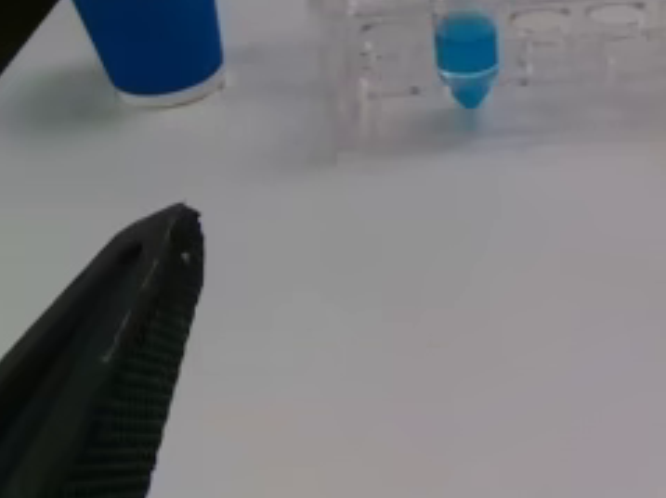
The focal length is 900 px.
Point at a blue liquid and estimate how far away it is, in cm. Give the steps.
Position in the image: (466, 54)
Endpoints: (466, 12), (466, 107)
Apparent size = 107 - 12 = 95 px
True size ≈ 4.2 cm
Distance = focal length × true size / apparent size = 900 × 4.2 / 95 = 39.8 cm
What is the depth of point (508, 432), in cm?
28.7
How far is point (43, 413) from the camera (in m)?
0.084
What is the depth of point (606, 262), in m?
0.345
